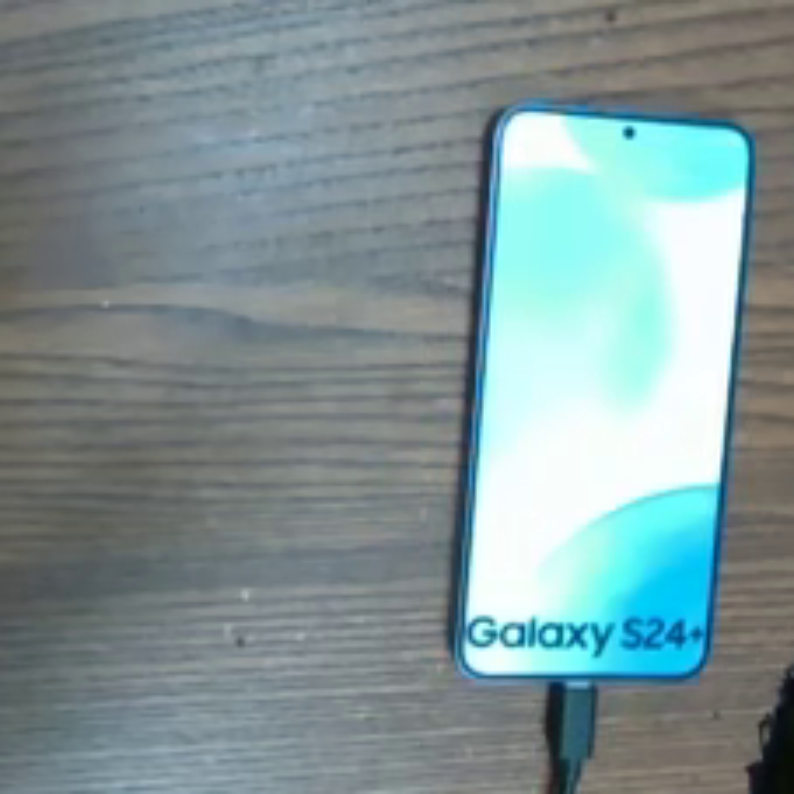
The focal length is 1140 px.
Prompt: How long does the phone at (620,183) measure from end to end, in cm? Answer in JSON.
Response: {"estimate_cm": 15.7}

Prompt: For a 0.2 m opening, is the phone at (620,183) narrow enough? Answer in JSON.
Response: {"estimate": true}

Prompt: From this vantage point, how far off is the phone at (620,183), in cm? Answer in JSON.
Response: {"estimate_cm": 30.8}

